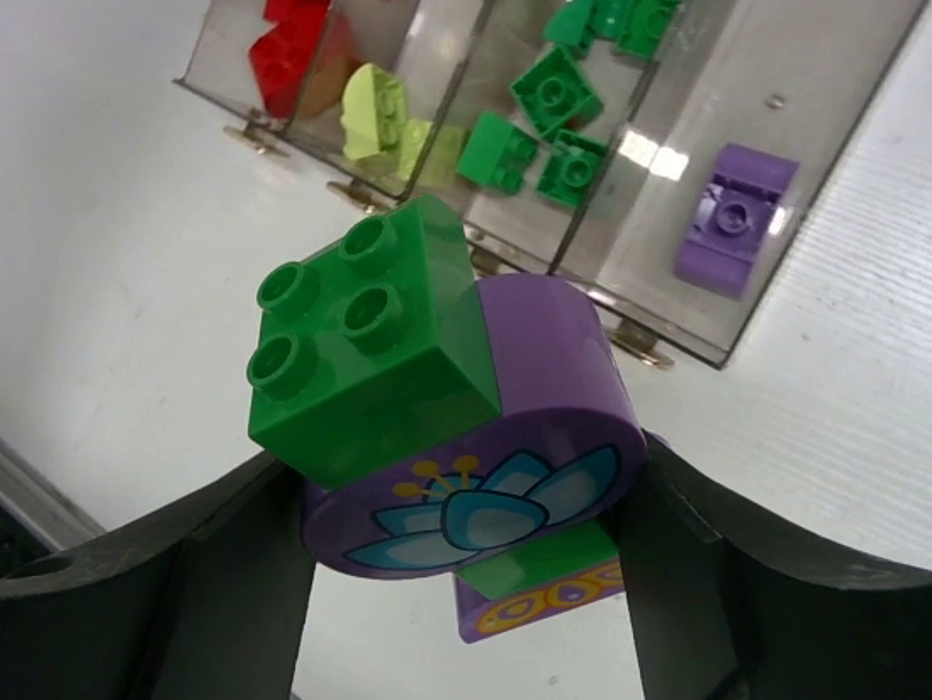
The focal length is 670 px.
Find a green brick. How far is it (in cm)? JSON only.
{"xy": [372, 367], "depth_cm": 9.2}
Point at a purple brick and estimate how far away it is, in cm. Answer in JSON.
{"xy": [749, 184], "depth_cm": 27.9}
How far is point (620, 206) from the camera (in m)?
0.32
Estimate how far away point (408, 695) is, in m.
0.39
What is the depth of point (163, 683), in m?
0.07
